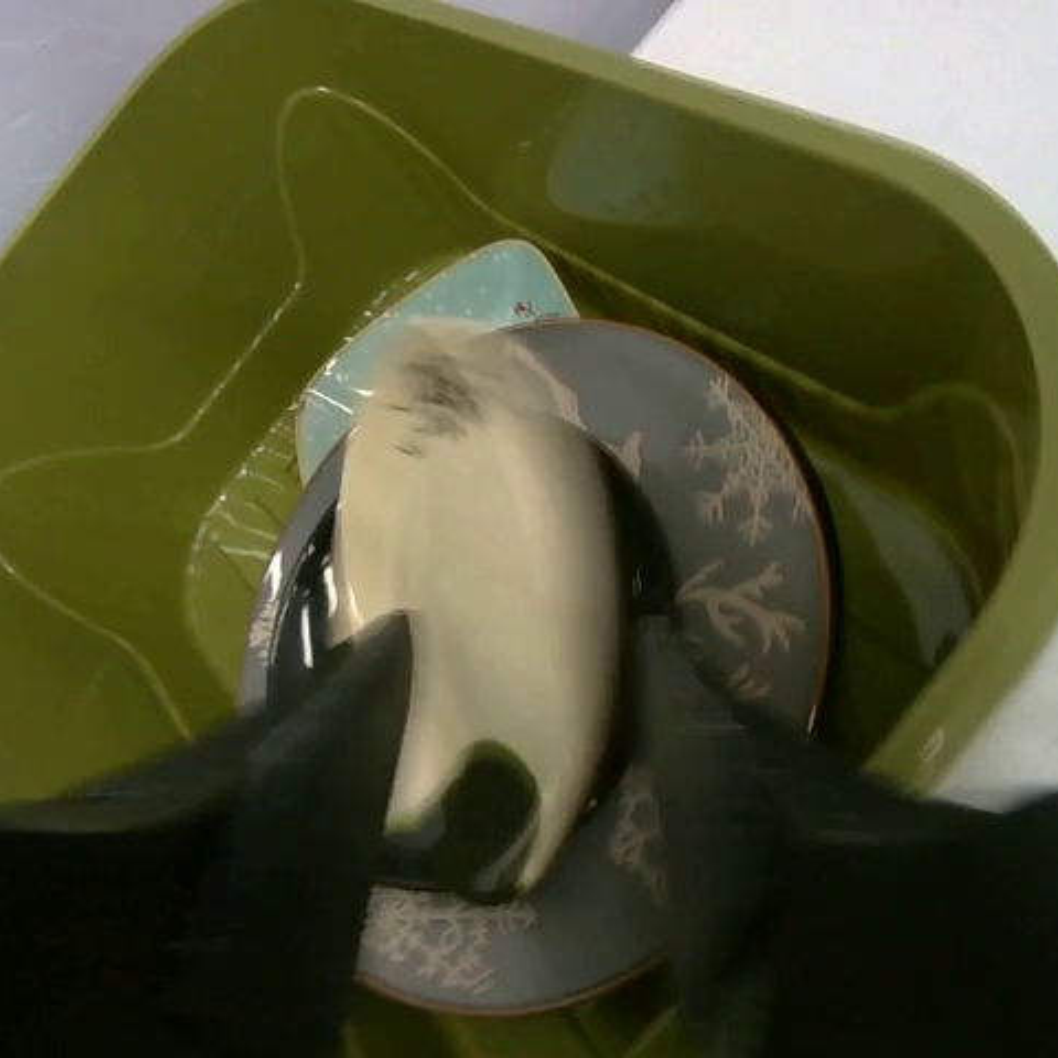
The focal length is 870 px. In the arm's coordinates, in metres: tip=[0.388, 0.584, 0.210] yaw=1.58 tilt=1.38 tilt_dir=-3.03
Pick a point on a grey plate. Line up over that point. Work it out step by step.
Grey plate: at (721, 479)
Going straight down, the gripper lands at: (791, 805)
Gap right in the image ~ 0.013 m (as if seen from straight overhead; perspective puts the point's pixel left of the landing spot)
Gap up in the image ~ 0.072 m
Image right, in the arm's axes = (cos(yaw), sin(yaw)) = (cos(1.58), sin(1.58)) = (-0.009, 1.000)
Image up, in the arm's axes = (-sin(yaw), cos(yaw)) = (-1.000, -0.009)
Move = gap right * image right + gap up * image up = 0.013 * (-0.009, 1.000) + 0.072 * (-1.000, -0.009) = (-0.072, 0.012) m
Target = tip + move = (0.388, 0.584) + (-0.072, 0.012) = (0.316, 0.596) m
Length of the move = sqrt((-0.072)**2 + 0.012**2) = 0.073 m
Lined up before moving (within 0.02 m)? 0.073 >= 0.02, so no
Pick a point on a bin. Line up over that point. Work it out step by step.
Bin: at (80, 486)
Going straight down, the gripper lands at: (791, 805)
Gap right in the image ~ -0.287 m
Gap up in the image ~ 0.147 m
Image right, in the arm's axes = (cos(yaw), sin(yaw)) = (cos(1.58), sin(1.58)) = (-0.009, 1.000)
Image up, in the arm's axes = (-sin(yaw), cos(yaw)) = (-1.000, -0.009)
Move = gap right * image right + gap up * image up = -0.287 * (-0.009, 1.000) + 0.147 * (-1.000, -0.009) = (-0.144, -0.288) m
Target = tip + move = (0.388, 0.584) + (-0.144, -0.288) = (0.244, 0.296) m
Length of the move = sqrt((-0.144)**2 + (-0.288)**2) = 0.322 m
Lined up before moving (within 0.02 m)? 0.322 >= 0.02, so no
